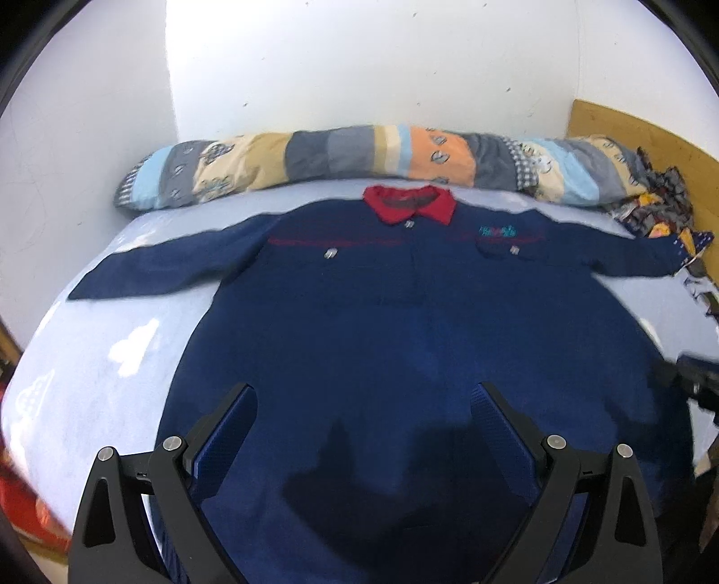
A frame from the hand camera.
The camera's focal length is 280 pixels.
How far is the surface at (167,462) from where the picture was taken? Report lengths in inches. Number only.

2.0

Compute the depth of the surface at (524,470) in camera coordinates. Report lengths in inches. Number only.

2.3

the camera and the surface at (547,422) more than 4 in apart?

yep

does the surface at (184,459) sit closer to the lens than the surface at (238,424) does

yep

